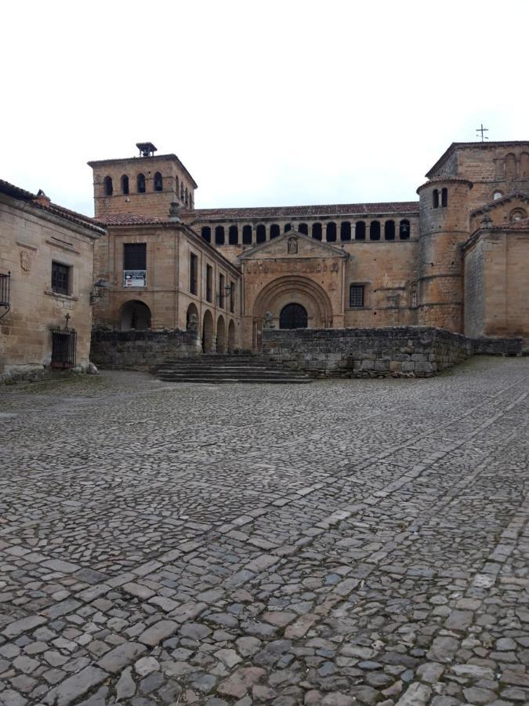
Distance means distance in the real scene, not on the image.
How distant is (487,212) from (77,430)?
114 feet

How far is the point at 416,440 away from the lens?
6.79 meters

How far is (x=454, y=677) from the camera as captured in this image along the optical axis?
6.82ft

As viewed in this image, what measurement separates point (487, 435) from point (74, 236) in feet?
52.1

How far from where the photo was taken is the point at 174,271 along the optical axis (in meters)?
25.9

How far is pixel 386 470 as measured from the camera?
17.4 ft

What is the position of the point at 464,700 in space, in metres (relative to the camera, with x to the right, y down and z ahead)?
(0.74, 1.28, 1.95)

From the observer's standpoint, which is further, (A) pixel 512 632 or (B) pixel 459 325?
(B) pixel 459 325

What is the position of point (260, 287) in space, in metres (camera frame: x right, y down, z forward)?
(-0.28, -4.65, 37.34)

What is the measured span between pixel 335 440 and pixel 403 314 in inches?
1256

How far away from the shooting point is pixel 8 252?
15555 millimetres

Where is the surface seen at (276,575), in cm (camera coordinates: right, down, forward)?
(7, 126, 299)

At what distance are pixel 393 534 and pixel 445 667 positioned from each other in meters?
1.47

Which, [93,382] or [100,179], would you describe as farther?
[100,179]

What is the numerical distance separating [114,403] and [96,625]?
9.07 meters

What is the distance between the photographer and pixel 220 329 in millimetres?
34688

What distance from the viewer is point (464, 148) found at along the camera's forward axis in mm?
39531

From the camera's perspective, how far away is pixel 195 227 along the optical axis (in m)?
39.2

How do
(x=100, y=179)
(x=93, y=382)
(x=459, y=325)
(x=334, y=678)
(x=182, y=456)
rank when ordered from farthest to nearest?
1. (x=100, y=179)
2. (x=459, y=325)
3. (x=93, y=382)
4. (x=182, y=456)
5. (x=334, y=678)

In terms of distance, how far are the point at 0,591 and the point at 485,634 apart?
95.9 inches

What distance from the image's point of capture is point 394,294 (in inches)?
1474

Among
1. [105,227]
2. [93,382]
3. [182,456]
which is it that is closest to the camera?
[182,456]

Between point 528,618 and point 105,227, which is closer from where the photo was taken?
point 528,618
